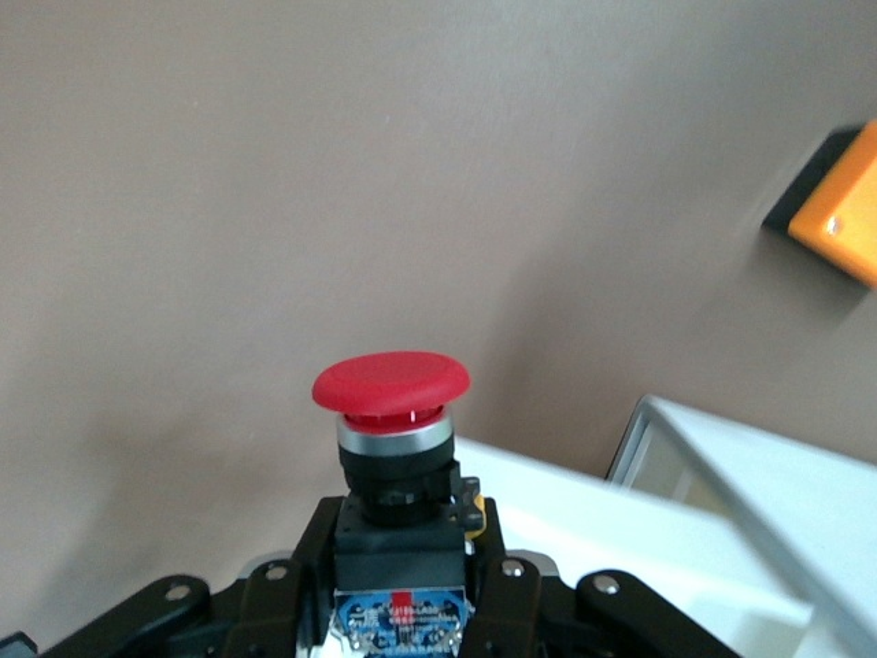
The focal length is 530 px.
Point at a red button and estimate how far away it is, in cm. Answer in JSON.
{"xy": [388, 391], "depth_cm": 12.6}
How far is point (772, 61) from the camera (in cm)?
32.2
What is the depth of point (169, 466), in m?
0.42
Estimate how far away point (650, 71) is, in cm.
32.8
